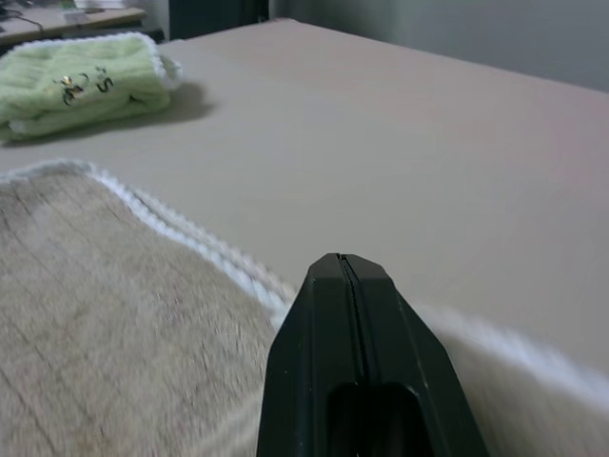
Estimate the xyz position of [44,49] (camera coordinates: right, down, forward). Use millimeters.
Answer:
(-268, -189, 389)

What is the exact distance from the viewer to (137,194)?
253 millimetres

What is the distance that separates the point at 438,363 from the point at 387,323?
0.034 feet

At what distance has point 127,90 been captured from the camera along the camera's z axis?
1.118ft

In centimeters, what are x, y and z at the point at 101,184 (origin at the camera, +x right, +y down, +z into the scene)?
(-14.3, -3.2, 26.9)

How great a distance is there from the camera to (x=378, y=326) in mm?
65

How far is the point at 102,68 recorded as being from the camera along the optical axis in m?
0.336

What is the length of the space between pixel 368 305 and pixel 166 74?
0.341 meters

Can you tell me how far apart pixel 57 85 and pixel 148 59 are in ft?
0.271

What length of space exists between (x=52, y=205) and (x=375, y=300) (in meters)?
0.256

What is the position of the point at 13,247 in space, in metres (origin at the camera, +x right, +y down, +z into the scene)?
(-0.166, 0.011, 0.216)

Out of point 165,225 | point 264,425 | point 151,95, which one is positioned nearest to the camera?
point 264,425

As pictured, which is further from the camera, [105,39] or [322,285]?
[105,39]

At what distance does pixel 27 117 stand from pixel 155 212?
196mm

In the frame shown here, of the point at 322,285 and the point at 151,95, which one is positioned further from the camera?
the point at 151,95

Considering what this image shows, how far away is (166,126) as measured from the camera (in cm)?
35.3

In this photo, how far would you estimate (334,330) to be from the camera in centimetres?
6.4

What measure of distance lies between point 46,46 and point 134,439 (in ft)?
1.415

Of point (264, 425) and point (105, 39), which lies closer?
point (264, 425)

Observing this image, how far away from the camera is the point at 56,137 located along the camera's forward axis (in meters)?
0.344

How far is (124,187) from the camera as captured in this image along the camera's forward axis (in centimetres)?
26.1

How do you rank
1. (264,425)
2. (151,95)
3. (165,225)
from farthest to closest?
(151,95)
(165,225)
(264,425)

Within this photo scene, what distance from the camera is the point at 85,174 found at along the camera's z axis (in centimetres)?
28.3
